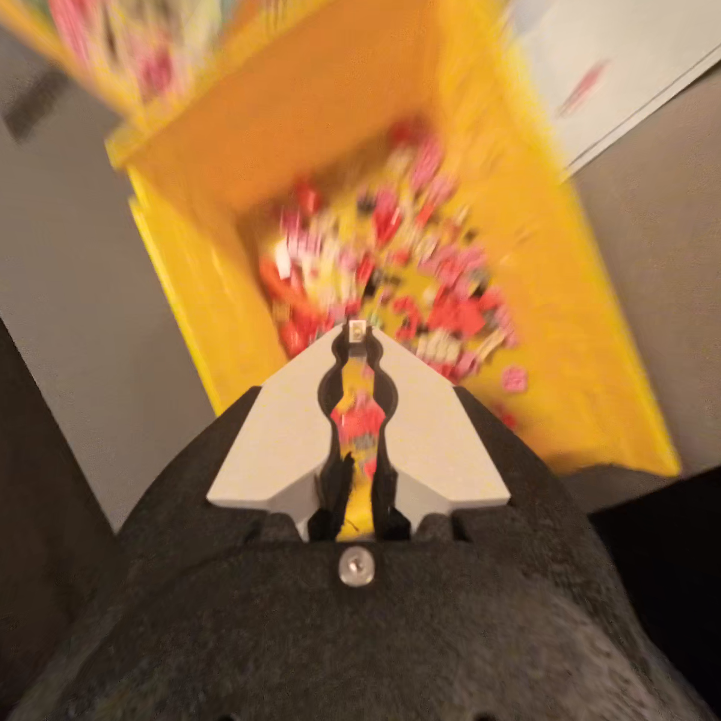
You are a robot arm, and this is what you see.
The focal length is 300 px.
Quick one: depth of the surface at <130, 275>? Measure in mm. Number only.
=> 308
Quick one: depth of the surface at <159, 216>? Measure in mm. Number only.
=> 197
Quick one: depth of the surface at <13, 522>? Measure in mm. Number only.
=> 1361
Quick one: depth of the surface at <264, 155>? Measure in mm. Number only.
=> 223
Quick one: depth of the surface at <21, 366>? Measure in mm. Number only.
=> 1284
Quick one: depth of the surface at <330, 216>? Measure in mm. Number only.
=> 258
